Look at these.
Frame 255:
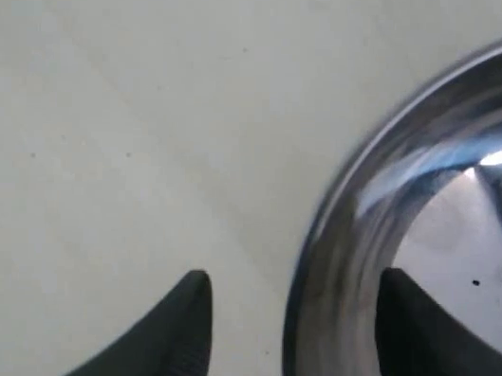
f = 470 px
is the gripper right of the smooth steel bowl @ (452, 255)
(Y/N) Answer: N
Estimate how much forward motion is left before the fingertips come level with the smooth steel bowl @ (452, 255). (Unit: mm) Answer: roughly 33 mm
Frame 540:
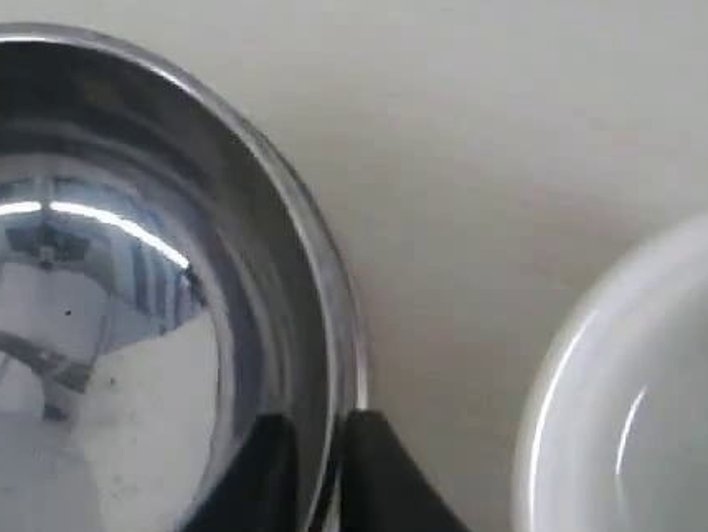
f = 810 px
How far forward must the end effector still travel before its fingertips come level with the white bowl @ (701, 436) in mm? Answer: roughly 66 mm
